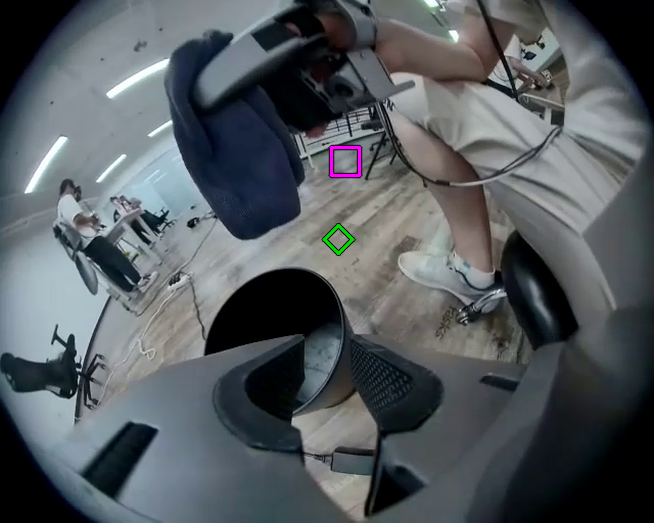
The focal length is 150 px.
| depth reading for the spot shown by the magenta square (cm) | 169.7 |
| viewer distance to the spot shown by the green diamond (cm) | 68.1 |
